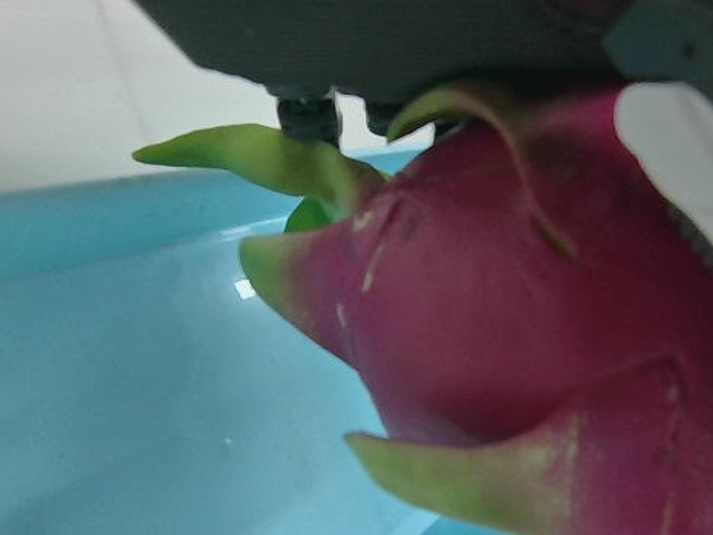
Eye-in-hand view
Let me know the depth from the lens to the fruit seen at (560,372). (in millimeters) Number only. 113
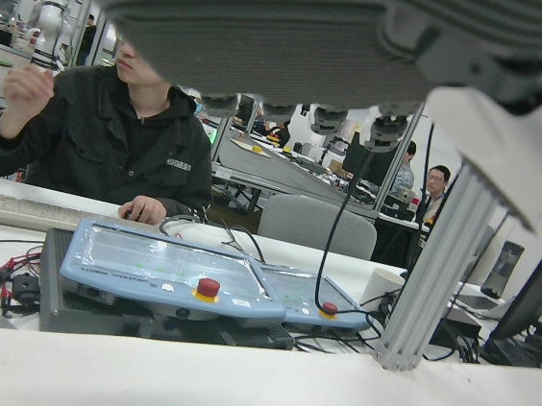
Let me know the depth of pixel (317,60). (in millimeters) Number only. 93
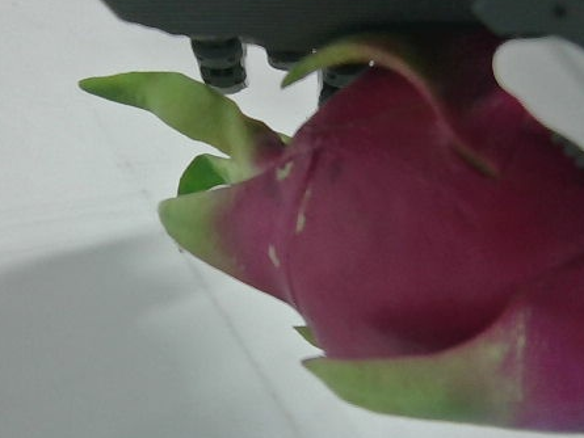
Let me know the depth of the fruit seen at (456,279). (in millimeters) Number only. 112
